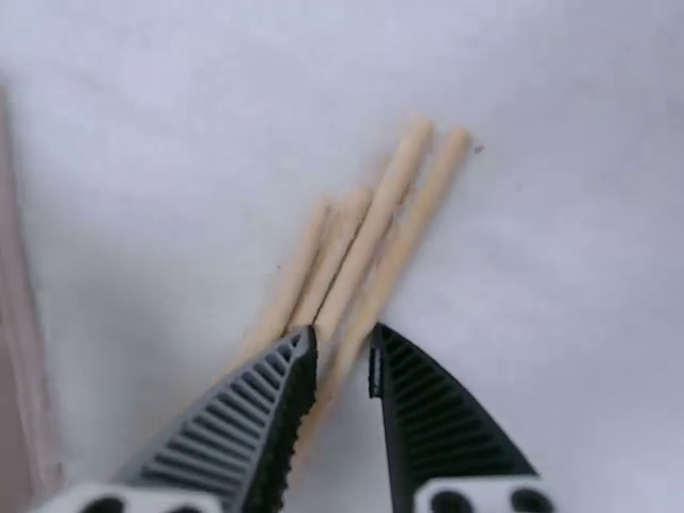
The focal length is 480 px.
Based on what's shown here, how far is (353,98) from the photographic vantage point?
11.1 cm

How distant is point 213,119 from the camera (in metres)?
0.116

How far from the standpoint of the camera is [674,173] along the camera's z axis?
0.110 m

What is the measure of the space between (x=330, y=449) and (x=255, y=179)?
0.084m

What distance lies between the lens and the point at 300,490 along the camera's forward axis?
0.154 m

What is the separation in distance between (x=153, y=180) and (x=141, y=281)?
0.029 m

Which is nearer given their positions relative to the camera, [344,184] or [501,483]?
[501,483]

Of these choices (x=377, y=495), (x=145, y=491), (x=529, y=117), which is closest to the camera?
(x=145, y=491)

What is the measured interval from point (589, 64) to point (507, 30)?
1.9 cm

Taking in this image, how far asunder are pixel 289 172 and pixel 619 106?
76 mm

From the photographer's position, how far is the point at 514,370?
0.432 ft

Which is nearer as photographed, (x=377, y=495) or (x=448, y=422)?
(x=448, y=422)

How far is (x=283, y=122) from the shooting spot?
0.375 ft

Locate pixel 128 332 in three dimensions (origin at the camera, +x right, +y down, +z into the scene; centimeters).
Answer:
(-6.1, 2.2, 13.9)

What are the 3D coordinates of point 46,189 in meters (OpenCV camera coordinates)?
(-0.077, -0.018, 0.126)

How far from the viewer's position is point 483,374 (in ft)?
0.436

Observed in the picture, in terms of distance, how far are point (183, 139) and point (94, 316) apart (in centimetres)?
5.9

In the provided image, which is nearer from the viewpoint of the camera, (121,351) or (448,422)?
(448,422)

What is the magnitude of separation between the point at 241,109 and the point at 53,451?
0.418 ft

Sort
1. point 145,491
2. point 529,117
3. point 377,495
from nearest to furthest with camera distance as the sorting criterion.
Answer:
point 145,491 < point 529,117 < point 377,495

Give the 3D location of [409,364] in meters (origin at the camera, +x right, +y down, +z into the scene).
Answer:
(0.015, 0.024, 0.110)

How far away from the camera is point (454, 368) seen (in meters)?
0.133

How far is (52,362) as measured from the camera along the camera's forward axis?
145mm
